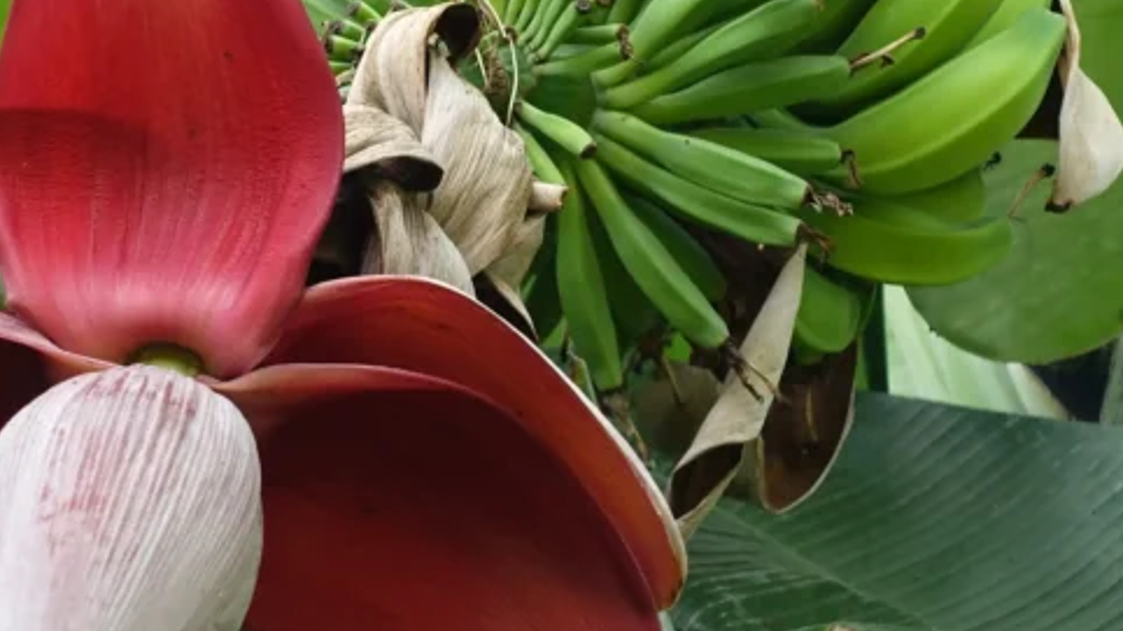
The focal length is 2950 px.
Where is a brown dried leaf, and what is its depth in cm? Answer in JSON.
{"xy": [739, 399], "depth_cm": 123.6}
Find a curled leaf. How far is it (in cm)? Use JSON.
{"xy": [446, 143], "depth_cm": 108.6}
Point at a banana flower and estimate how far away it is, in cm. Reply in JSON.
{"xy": [175, 399], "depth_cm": 95.0}
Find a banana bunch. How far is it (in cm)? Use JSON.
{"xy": [721, 15], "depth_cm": 127.9}
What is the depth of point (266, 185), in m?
1.00
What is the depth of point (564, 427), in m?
0.98
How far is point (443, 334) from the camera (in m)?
0.99
